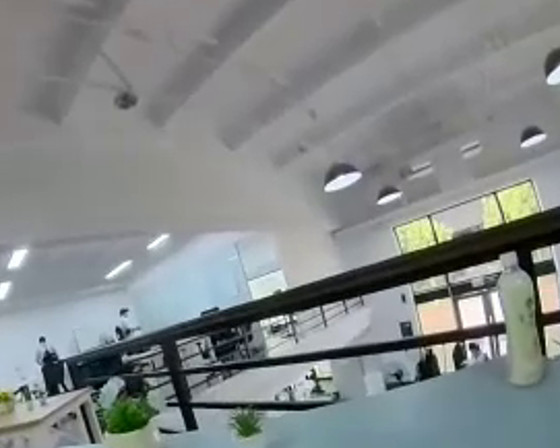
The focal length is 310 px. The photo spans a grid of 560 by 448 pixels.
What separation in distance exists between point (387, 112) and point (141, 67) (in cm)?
400.3

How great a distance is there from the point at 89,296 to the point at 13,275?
153.7cm

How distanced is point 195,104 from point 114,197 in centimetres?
177.3

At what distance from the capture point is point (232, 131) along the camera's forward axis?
5118mm

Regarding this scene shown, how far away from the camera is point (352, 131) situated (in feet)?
19.80

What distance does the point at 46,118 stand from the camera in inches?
110.45

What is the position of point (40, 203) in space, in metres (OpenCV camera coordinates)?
(-2.133, -0.344, 2.401)

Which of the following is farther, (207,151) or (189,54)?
(207,151)

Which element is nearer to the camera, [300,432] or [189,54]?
[300,432]

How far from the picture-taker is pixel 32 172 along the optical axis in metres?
2.45

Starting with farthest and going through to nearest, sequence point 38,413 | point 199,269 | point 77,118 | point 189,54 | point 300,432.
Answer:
point 199,269
point 189,54
point 77,118
point 38,413
point 300,432

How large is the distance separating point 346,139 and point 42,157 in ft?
16.72

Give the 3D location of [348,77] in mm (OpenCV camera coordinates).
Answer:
(1022, -2031, 4745)

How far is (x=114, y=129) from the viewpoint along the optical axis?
3.53 meters

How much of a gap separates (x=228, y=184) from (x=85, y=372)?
3513 mm

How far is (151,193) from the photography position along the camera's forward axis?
11.939 ft

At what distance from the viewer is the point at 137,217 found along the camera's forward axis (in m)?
3.32

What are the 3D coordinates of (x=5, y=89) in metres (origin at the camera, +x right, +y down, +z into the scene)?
(-2.320, -1.507, 2.244)

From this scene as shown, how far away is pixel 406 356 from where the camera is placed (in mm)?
6857

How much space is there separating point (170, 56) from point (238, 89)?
1.16 meters

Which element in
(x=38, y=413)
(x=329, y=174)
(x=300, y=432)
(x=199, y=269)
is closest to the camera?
(x=300, y=432)

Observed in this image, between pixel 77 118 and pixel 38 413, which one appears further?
pixel 77 118

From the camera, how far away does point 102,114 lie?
3312 mm
